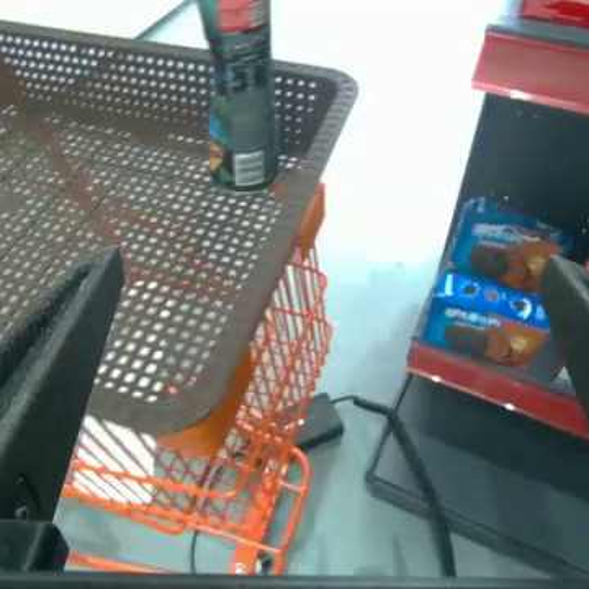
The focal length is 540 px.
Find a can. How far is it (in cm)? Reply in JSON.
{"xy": [241, 98], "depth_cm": 42.8}
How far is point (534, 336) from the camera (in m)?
0.697
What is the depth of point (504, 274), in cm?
76.4
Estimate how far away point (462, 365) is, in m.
0.768
